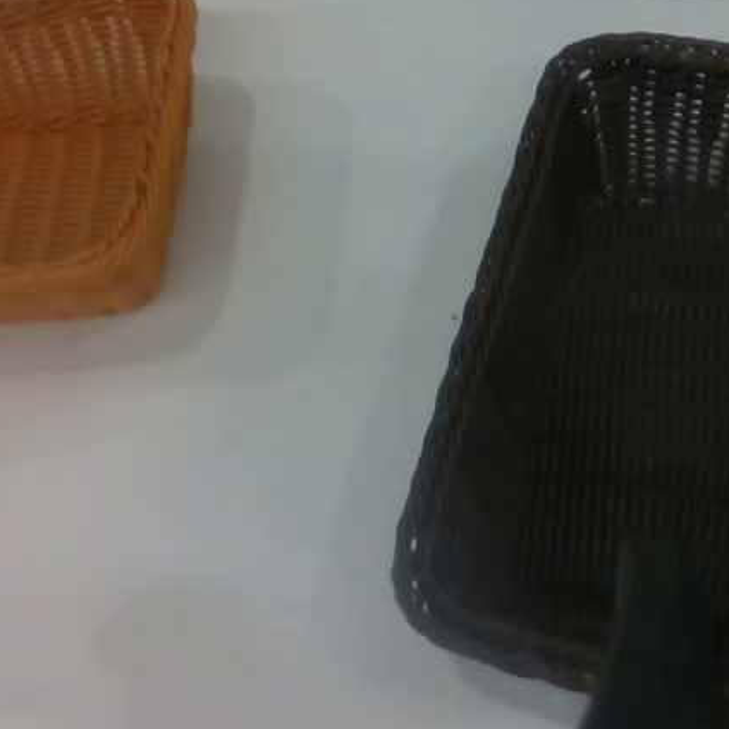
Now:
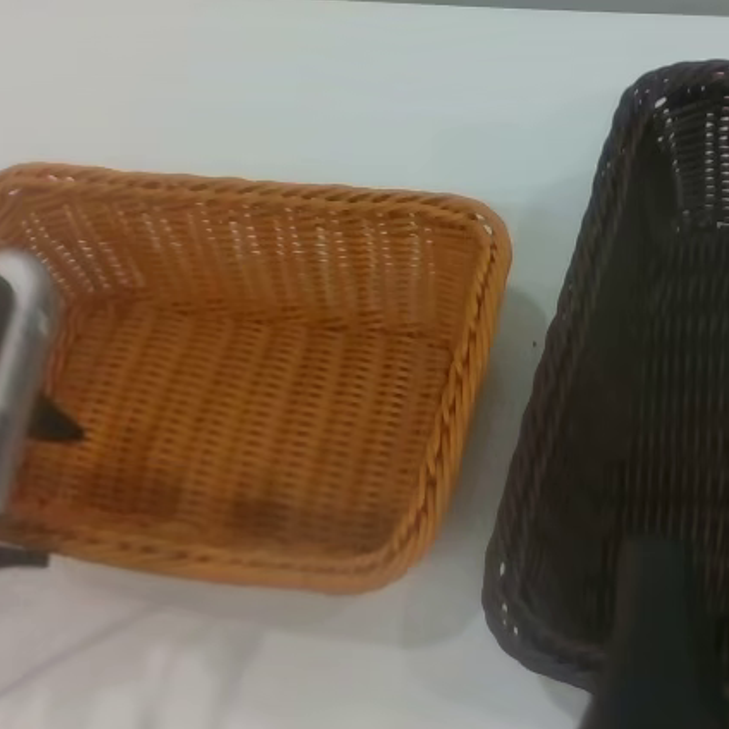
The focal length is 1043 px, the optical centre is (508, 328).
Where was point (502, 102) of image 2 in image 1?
[426, 71]
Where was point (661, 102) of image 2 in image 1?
[585, 73]
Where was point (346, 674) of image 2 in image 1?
[252, 652]
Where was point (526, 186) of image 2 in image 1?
[449, 157]
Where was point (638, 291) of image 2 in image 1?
[559, 266]
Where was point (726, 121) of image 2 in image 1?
[650, 95]
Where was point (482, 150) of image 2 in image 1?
[404, 119]
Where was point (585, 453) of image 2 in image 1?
[500, 428]
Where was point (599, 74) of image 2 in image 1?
[525, 46]
